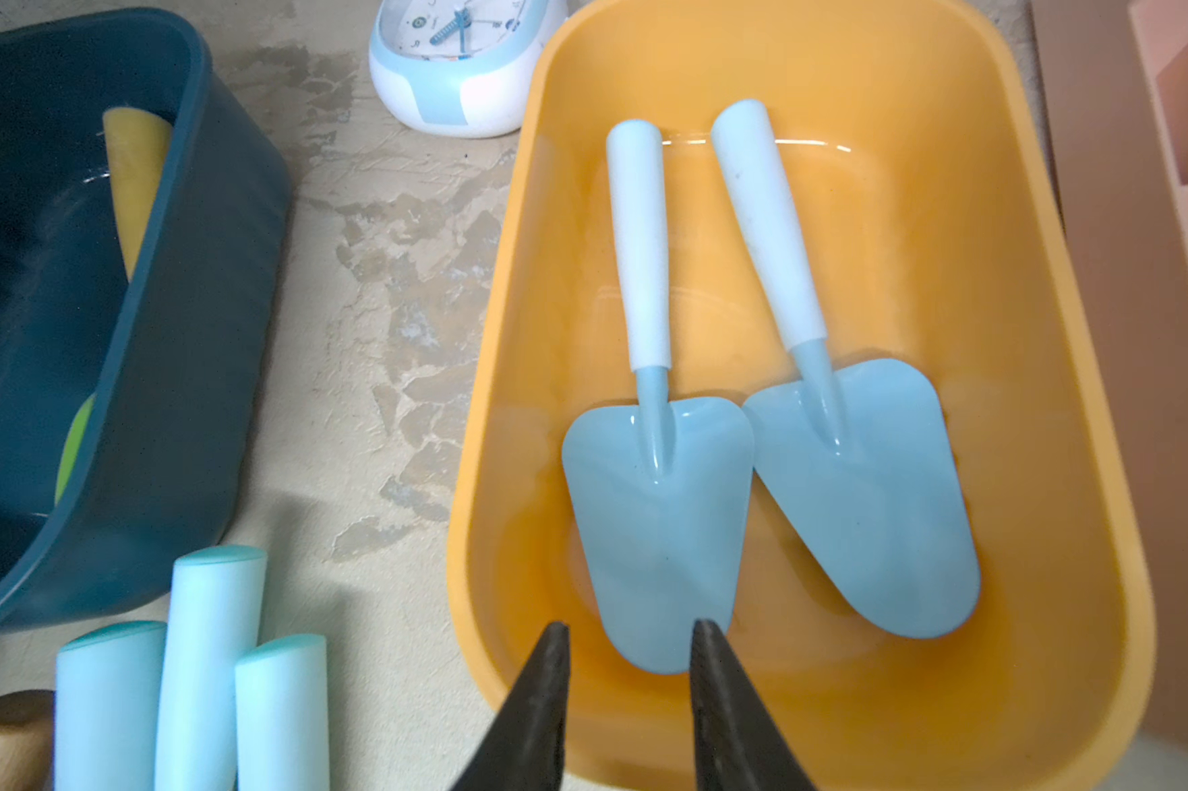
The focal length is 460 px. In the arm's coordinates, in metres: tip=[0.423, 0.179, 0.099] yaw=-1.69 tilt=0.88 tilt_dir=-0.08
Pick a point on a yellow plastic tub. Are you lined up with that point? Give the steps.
Yellow plastic tub: at (997, 714)
Where the gripper would land if lowered vertically: (639, 645)
Offset right in the image ≈ 0.090 m
Offset up in the image ≈ -0.012 m
Image right, in the arm's axes = (cos(yaw), sin(yaw)) = (cos(-1.69), sin(-1.69)) = (-0.119, -0.993)
Image up, in the arm's axes = (-sin(yaw), cos(yaw)) = (0.993, -0.119)
Move = offset right · image right + offset up · image up = 0.090 · (-0.119, -0.993) + (-0.012) · (0.993, -0.119) = (-0.023, -0.088) m
Target = tip + move = (0.423, 0.179) + (-0.023, -0.088) = (0.400, 0.091) m
Length of the move = √((-0.023)² + (-0.088)²) = 0.091 m
Lined up (within 0.02 m)? 0.091 ≥ 0.02, so no
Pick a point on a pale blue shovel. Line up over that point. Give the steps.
Pale blue shovel: at (853, 442)
Where the gripper would land if lowered vertically: (639, 645)
Offset right in the image ≈ 0.078 m
Offset up in the image ≈ 0.063 m
Image right, in the arm's axes = (cos(yaw), sin(yaw)) = (cos(-1.69), sin(-1.69)) = (-0.119, -0.993)
Image up, in the arm's axes = (-sin(yaw), cos(yaw)) = (0.993, -0.119)
Move = offset right · image right + offset up · image up = 0.078 · (-0.119, -0.993) + 0.063 · (0.993, -0.119) = (0.053, -0.085) m
Target = tip + move = (0.423, 0.179) + (0.053, -0.085) = (0.476, 0.094) m
Length of the move = √(0.053² + (-0.085)²) = 0.100 m
Lined up before moving (within 0.02 m)? 0.100 ≥ 0.02, so no
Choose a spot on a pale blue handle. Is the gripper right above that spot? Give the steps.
Pale blue handle: at (741, 130)
Where the gripper would land if lowered vertically: (639, 645)
Offset right in the image ≈ 0.045 m
Offset up in the image ≈ 0.187 m
Image right, in the arm's axes = (cos(yaw), sin(yaw)) = (cos(-1.69), sin(-1.69)) = (-0.119, -0.993)
Image up, in the arm's axes = (-sin(yaw), cos(yaw)) = (0.993, -0.119)
Move = offset right · image right + offset up · image up = 0.045 · (-0.119, -0.993) + 0.187 · (0.993, -0.119) = (0.180, -0.067) m
Target = tip + move = (0.423, 0.179) + (0.180, -0.067) = (0.603, 0.112) m
Length of the move = √(0.180² + (-0.067)²) = 0.192 m
Lined up (within 0.02 m)? 0.192 ≥ 0.02, so no
